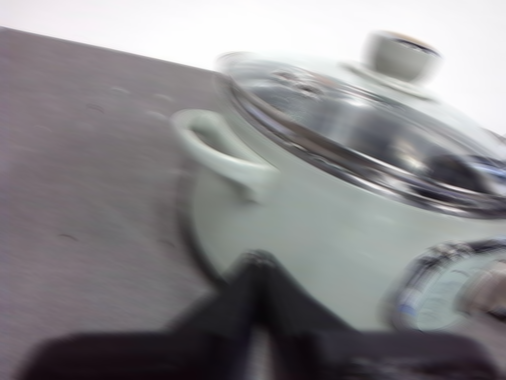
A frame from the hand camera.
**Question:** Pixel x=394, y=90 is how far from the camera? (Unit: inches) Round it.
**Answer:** Approx. 10 inches.

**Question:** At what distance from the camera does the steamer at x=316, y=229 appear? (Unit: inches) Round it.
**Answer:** Approx. 8 inches.

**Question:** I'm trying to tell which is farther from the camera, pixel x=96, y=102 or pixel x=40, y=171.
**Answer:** Pixel x=96, y=102.

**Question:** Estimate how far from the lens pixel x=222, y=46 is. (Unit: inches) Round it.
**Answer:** Approx. 29 inches.

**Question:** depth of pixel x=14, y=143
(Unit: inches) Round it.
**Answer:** Approx. 14 inches.

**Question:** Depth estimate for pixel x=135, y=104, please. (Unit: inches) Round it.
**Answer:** Approx. 20 inches.

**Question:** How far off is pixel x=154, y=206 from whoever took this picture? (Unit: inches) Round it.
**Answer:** Approx. 13 inches.

